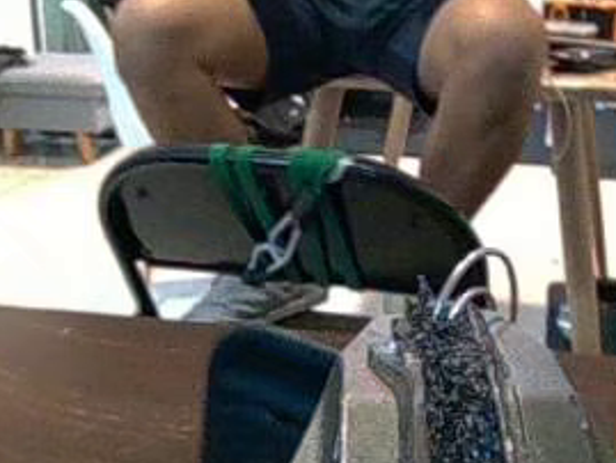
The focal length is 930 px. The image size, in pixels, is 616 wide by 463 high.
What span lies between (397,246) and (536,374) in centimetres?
77.8

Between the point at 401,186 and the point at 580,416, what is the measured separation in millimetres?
743

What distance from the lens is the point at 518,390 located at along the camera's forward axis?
8.5 cm

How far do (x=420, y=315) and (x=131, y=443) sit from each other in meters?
0.374

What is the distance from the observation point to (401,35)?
1.129m

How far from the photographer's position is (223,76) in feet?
3.695

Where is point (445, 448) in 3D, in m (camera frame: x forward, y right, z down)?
(0.079, 0.012, 0.019)

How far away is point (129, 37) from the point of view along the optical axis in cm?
106.8

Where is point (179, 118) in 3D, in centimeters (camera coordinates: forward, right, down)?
(110.3, -15.2, -13.8)

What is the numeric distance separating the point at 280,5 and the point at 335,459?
3.641 feet

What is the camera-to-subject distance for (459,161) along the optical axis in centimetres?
101.6

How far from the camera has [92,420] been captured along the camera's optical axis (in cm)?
47.0

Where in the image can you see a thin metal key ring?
(472, 278)

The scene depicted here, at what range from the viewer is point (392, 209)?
0.839 meters

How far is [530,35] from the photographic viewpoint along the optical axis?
3.167ft
